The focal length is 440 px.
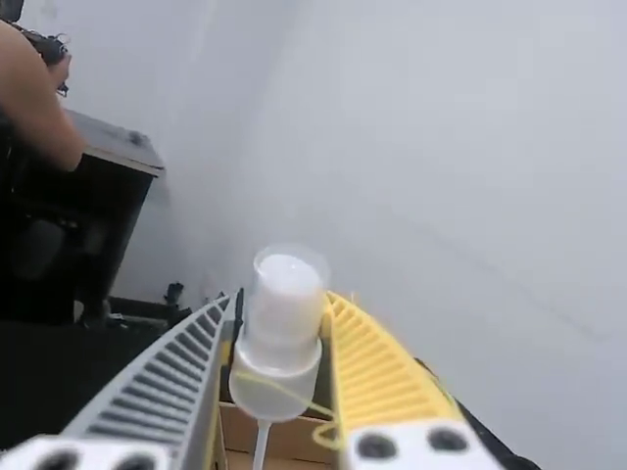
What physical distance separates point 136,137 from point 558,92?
44.04 inches

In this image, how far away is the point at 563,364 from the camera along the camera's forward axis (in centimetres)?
53.1

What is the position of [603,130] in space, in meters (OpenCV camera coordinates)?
(0.360, -0.117, 0.531)

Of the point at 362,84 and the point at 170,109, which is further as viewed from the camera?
the point at 170,109

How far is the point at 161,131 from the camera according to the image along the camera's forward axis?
53.39 inches

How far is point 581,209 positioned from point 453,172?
191 mm

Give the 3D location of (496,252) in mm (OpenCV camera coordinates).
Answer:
(268, 33, 616)

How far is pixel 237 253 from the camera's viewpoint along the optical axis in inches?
44.50

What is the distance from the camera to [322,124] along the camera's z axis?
0.934m

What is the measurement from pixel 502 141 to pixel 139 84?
3.460ft

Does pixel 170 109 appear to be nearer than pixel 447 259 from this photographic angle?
No

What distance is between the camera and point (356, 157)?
84.8 cm

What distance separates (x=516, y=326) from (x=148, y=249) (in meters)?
1.154

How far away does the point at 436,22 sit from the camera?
747 mm

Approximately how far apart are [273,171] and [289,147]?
0.073m

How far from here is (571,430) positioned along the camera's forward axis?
20.21 inches

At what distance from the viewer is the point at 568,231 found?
0.547 metres

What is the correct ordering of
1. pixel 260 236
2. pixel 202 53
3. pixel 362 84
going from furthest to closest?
pixel 202 53
pixel 260 236
pixel 362 84

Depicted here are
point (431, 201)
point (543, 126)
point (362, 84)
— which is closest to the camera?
point (543, 126)

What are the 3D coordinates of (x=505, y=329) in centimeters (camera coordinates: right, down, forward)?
(27.0, 13.4, 59.4)

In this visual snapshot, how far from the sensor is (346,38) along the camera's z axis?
2.980ft

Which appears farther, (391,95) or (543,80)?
(391,95)

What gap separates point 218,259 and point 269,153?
0.326 m
